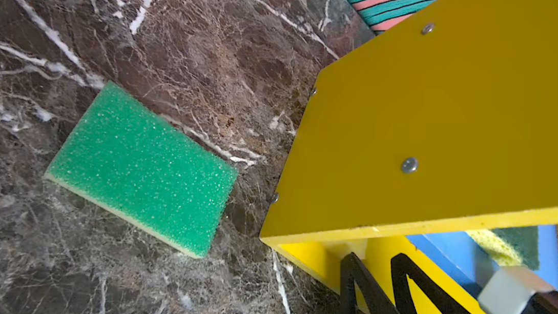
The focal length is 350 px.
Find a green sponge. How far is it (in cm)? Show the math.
Position in the image: (126, 161)
Endpoints: (74, 128), (223, 208)
Span in the image = √((223 - 74)² + (208 - 128)²) = 169 px
True span ≈ 11.2 cm
Depth = focal length × true span / span in the image = 350 × 11.2 / 169 = 23.2 cm
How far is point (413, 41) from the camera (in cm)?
28.8
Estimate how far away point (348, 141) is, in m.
0.278
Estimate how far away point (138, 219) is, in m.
0.225
